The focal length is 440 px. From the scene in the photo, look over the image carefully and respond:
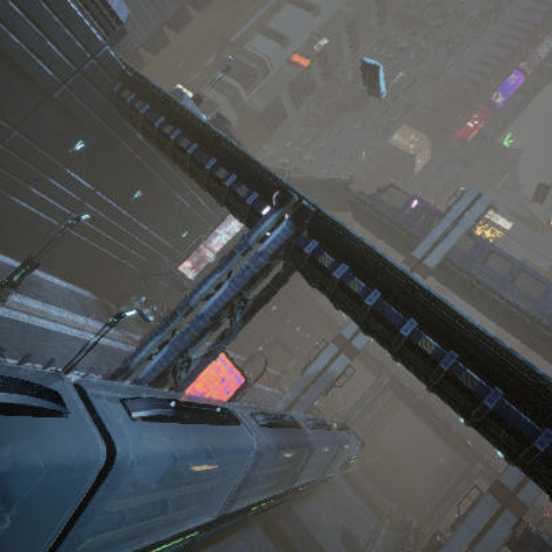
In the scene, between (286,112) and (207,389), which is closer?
(207,389)

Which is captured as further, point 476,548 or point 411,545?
point 411,545

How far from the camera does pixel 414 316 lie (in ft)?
44.3

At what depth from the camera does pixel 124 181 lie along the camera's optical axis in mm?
26084

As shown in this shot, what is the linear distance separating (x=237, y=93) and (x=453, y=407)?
1954 inches

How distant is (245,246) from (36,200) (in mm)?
13995

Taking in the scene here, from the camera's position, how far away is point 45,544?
26.5 ft

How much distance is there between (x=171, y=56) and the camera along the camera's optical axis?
200 ft

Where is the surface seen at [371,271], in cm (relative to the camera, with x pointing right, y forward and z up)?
(300, 1393, 24)

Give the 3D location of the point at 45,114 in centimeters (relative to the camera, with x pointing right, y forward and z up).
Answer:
(-1133, 2004, 793)

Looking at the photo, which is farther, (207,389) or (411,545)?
(411,545)

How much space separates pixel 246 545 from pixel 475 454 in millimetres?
41490

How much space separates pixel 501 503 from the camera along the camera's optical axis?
31305 millimetres

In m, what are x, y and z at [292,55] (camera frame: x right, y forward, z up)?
(2.32, 55.33, 30.00)

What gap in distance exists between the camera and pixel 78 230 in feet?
85.0

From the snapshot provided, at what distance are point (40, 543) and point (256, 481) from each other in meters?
13.6

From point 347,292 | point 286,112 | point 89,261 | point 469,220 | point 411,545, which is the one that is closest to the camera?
point 347,292

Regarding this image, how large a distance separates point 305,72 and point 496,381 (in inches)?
2086

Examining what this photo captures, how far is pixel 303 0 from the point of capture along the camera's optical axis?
54383 mm

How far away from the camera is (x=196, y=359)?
58.4 ft

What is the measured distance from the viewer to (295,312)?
2373 inches

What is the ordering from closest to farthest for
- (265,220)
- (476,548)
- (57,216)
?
(265,220), (57,216), (476,548)

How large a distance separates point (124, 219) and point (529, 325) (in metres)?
31.1
